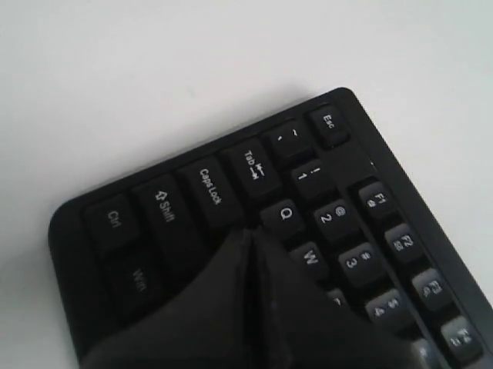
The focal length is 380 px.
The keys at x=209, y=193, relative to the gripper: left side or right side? Left
